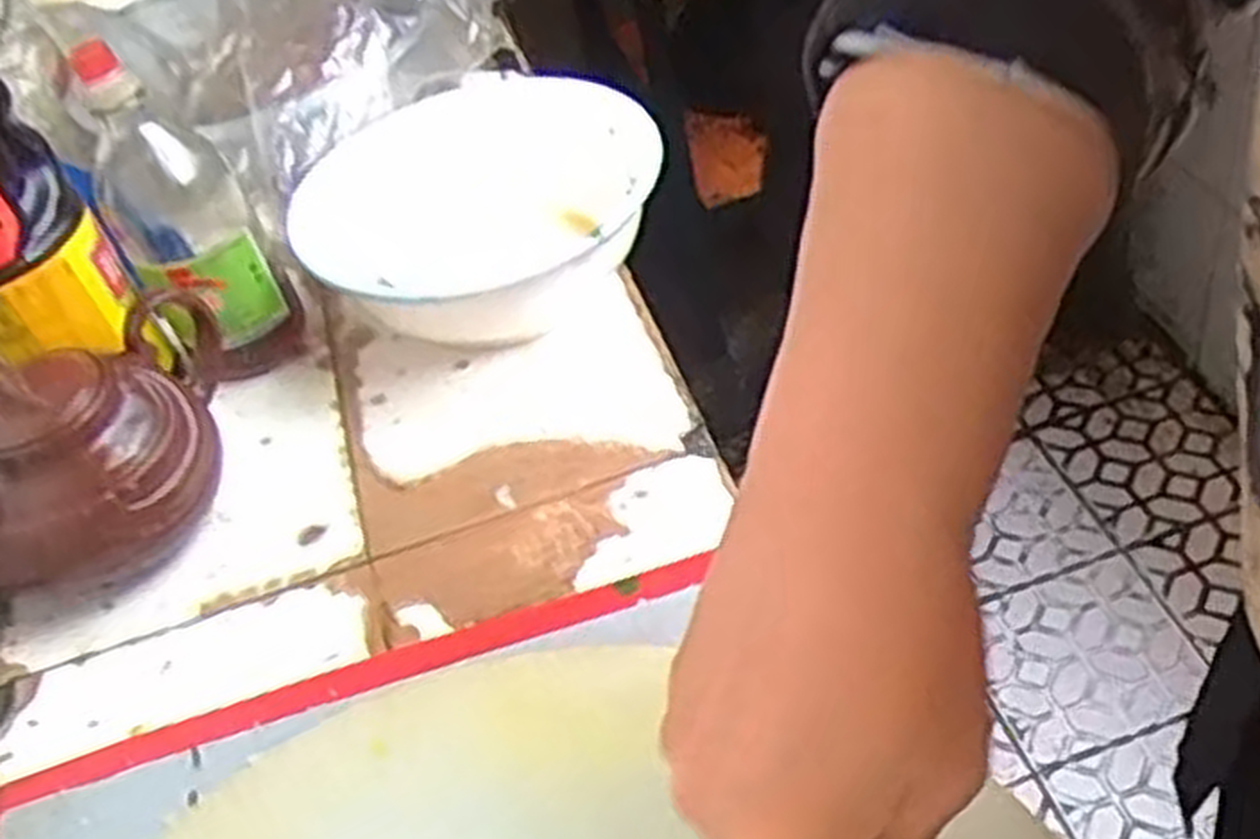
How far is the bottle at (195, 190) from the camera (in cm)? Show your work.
Opposite edges: (87, 40), (260, 374)
Physical size ≈ 20.6 cm
Apparent size = sqrt((260 - 87)^2 + (374 - 40)^2) = 376 px
Focal length ≈ 1200 px
Distance from the camera = focal length * physical size / apparent size = 1200 * 20.6 / 376 = 65.7 cm
